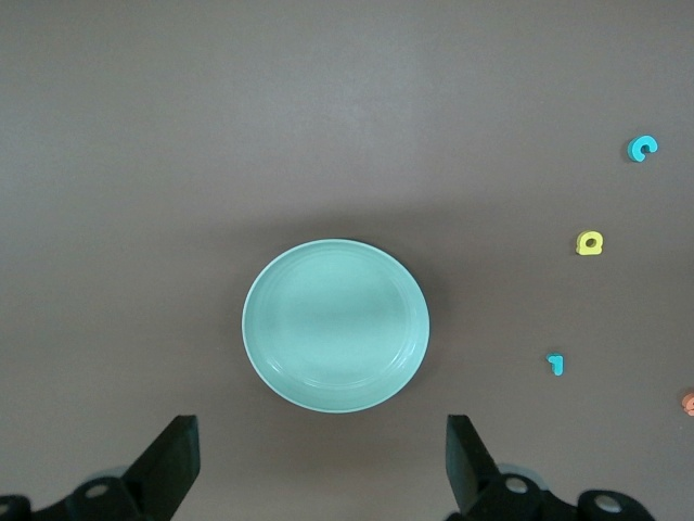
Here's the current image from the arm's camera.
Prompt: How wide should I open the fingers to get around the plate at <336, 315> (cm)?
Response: Close to 19.7 cm.

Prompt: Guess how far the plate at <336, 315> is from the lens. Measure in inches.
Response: The depth is 18.2 in.

